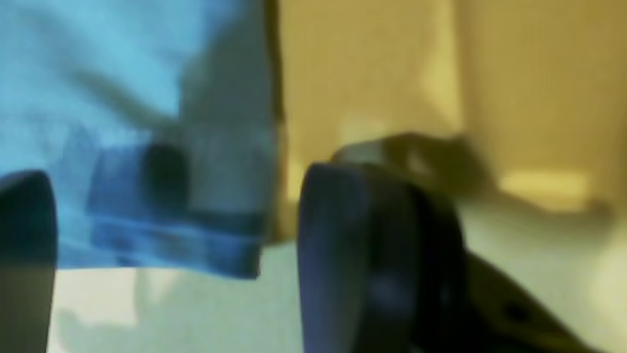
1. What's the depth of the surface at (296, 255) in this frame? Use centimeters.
13.4 cm, roughly.
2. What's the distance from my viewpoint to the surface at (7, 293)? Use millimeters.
That's 86 mm.
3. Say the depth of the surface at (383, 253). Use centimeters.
7.9 cm, roughly.
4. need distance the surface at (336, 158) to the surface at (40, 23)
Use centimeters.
6.5 cm
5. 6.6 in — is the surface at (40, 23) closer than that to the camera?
Yes
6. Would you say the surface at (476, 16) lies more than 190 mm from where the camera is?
No
